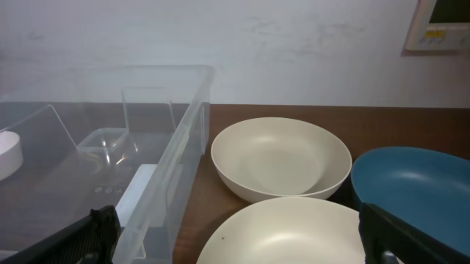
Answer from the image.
To slide the blue plate at pixel (412, 180) toward the centre of the photo, which side of it should I push, right or left?
right
After turning this image 90 degrees to the left, is the blue plate at pixel (412, 180) in the bottom or top half?
top
